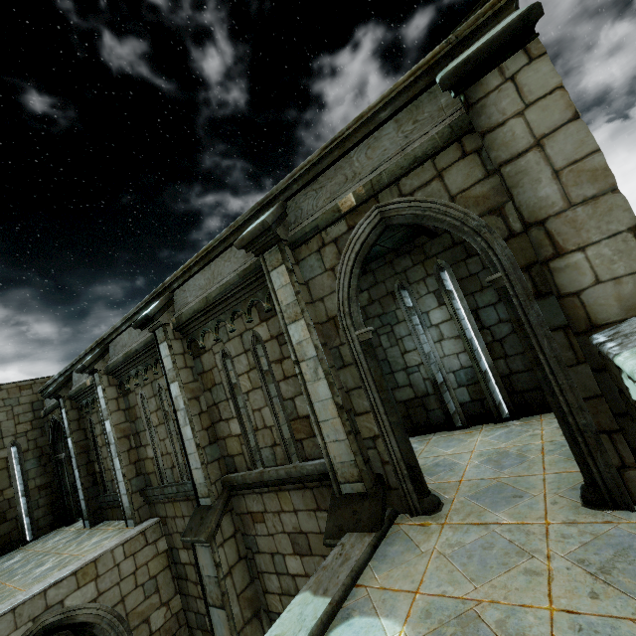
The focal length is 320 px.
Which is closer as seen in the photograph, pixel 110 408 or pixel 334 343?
pixel 334 343

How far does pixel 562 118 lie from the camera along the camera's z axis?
2.85 meters

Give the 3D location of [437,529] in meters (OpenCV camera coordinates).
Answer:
(1.40, 2.48, 3.73)

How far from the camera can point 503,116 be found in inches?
122

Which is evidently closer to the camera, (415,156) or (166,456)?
(415,156)

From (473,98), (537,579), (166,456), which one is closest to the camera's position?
(537,579)

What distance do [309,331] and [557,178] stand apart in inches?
131

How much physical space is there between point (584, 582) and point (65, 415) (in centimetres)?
1353

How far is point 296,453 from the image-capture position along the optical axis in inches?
221

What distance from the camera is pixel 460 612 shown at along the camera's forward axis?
8.38ft

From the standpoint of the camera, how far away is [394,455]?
4281mm

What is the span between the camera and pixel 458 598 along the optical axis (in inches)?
106

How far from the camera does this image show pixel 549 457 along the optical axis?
14.6 feet

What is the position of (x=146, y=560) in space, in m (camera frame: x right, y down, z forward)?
(-4.19, 5.94, 7.77)

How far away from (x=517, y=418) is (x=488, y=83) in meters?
5.76

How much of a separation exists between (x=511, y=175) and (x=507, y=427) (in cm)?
488

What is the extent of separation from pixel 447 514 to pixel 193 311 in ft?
18.3

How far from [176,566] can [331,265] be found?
28.3ft

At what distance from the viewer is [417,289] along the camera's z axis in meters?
7.29

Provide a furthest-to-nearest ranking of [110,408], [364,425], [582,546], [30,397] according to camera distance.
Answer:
[30,397], [110,408], [364,425], [582,546]

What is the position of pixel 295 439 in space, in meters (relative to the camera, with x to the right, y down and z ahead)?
(-0.40, 2.15, 5.62)

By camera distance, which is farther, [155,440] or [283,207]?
[155,440]

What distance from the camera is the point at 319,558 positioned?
5410 mm
